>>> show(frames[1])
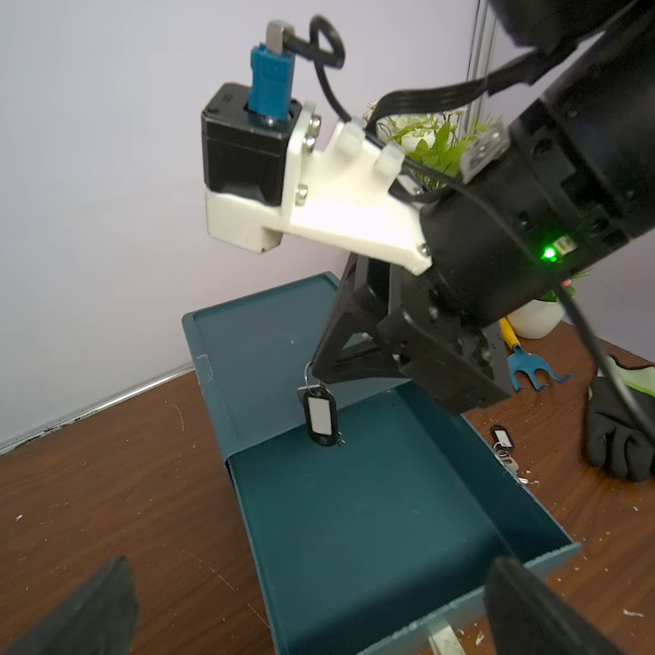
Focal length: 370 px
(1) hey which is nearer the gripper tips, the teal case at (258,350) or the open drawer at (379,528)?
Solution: open drawer
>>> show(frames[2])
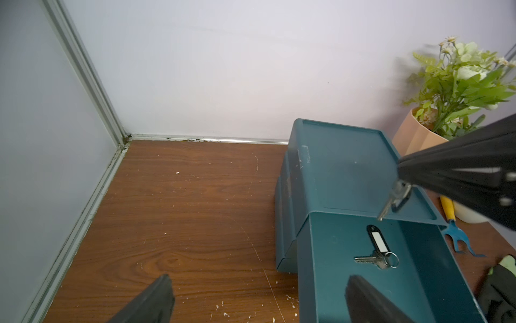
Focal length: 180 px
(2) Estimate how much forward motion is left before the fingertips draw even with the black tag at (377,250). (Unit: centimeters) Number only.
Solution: 13.1
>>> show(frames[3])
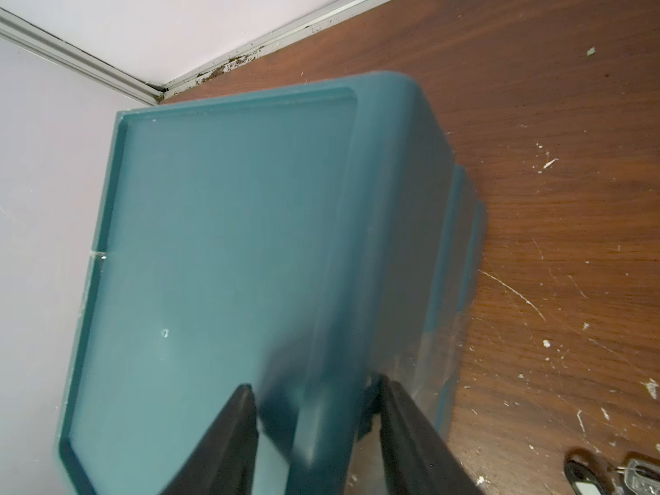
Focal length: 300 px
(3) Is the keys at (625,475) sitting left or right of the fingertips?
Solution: right
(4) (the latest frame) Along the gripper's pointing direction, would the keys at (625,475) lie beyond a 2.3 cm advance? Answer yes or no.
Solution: yes
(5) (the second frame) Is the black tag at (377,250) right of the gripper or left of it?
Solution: right
